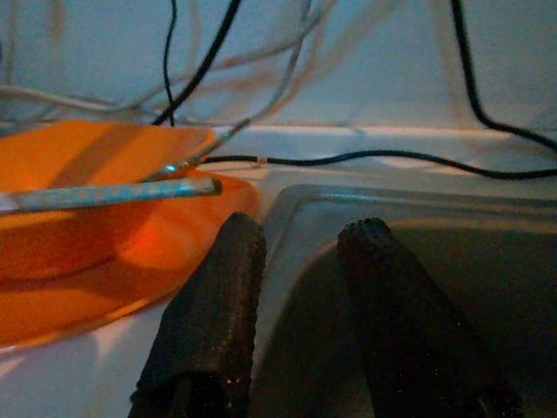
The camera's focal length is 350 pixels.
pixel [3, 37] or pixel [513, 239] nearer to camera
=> It looks like pixel [513, 239] is nearer.
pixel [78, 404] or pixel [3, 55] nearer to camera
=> It looks like pixel [78, 404] is nearer.
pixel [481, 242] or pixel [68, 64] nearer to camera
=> It looks like pixel [481, 242] is nearer.
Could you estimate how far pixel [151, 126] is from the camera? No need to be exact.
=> Around 11 inches.
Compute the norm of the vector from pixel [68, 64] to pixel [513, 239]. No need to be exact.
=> I get 18 inches.
